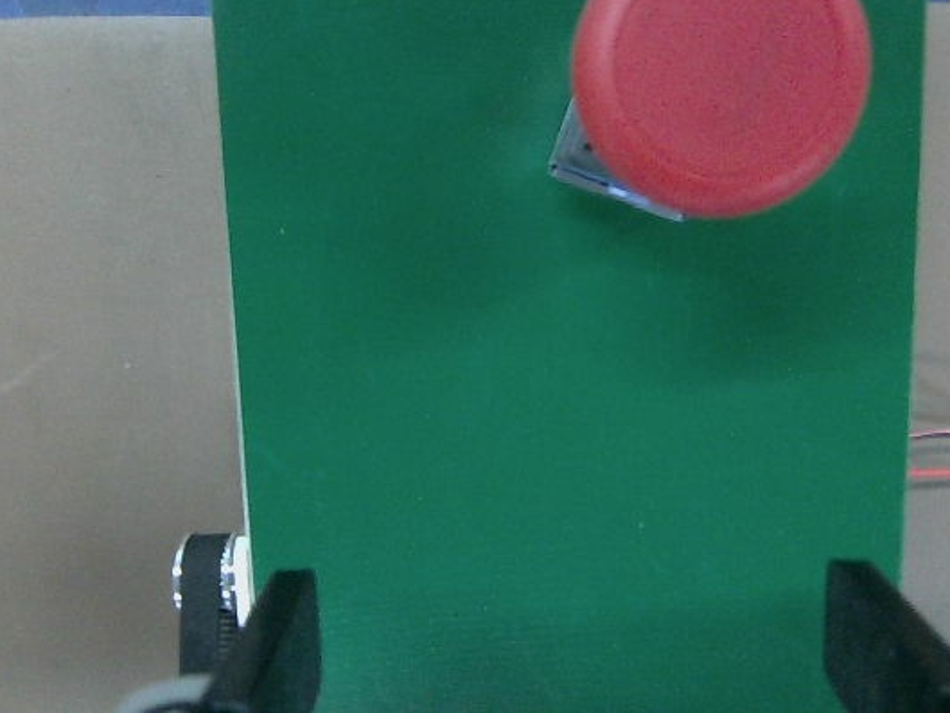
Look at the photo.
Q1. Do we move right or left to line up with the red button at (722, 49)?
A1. Right, no doubt.

